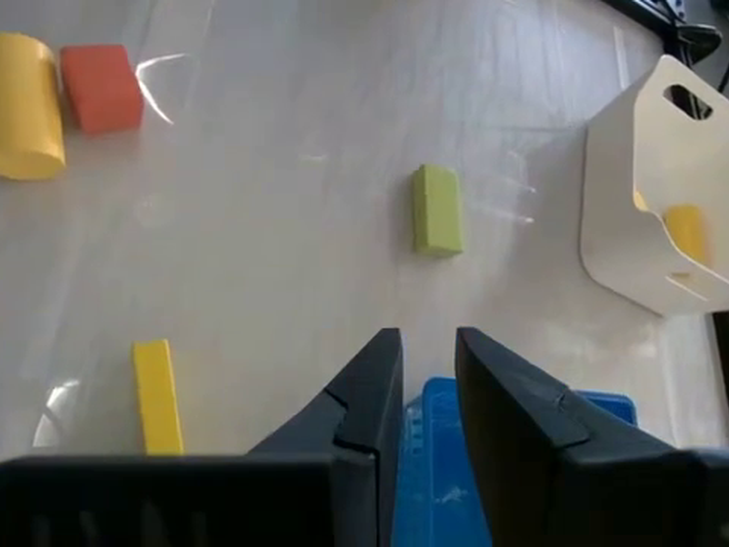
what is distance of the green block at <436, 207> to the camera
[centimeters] I'd estimate 33.0 centimeters.
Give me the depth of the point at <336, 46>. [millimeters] Roughly 352 millimeters from the viewpoint.
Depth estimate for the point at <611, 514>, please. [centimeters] That's 4.5 centimeters.
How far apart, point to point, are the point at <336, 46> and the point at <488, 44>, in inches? That's roughly 6.1 inches.
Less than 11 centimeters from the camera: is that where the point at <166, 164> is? nope
